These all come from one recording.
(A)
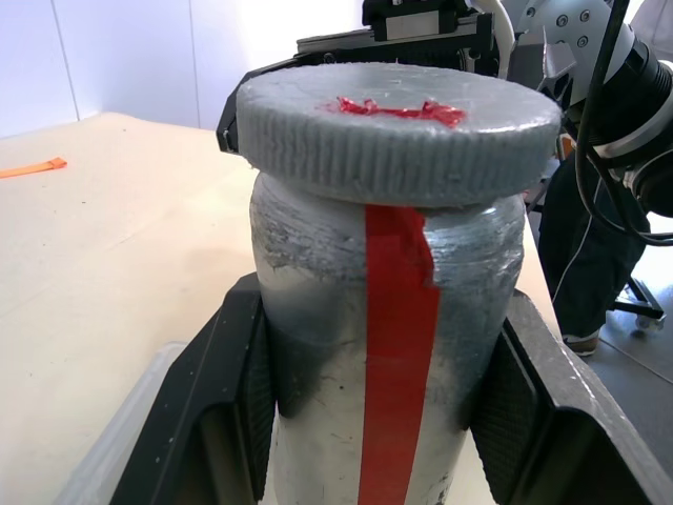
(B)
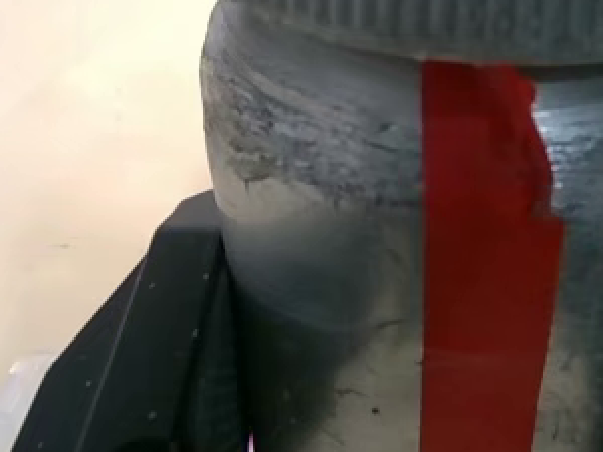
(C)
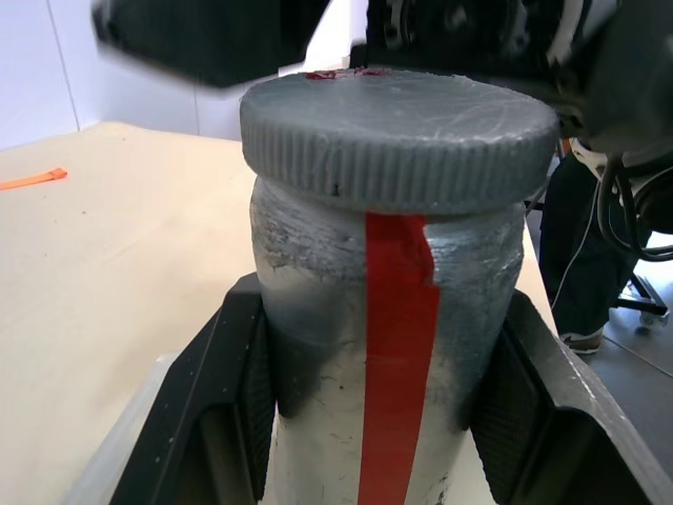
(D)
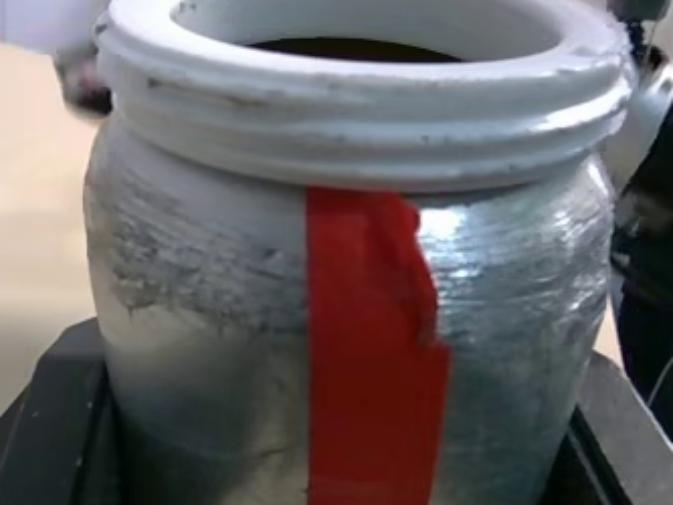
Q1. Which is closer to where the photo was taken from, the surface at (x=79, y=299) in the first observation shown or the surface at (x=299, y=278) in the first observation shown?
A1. the surface at (x=299, y=278) in the first observation shown

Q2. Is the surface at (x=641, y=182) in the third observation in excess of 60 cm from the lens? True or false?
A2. false

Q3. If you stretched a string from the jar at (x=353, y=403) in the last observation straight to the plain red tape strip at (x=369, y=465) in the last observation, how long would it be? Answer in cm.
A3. 0.6 cm

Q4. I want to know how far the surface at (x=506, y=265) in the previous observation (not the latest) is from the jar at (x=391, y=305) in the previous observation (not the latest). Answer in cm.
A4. 1.8 cm

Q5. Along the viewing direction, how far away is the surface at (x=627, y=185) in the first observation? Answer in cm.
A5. 26.9 cm

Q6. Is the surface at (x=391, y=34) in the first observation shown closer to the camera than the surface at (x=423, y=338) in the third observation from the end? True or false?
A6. false

